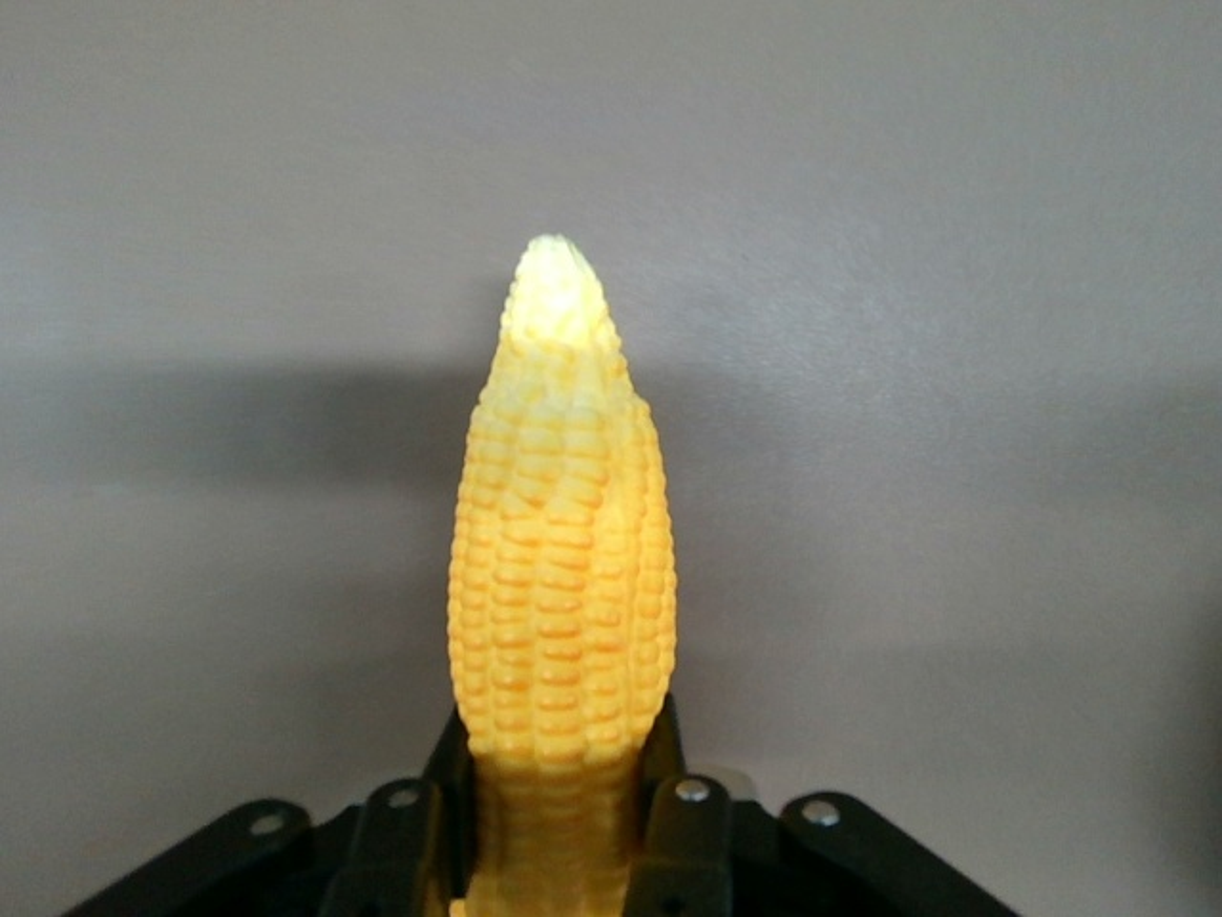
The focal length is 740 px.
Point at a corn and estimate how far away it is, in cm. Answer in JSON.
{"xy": [562, 568], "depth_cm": 12.8}
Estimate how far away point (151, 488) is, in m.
0.185
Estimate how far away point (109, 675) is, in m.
0.190
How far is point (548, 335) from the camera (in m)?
0.132
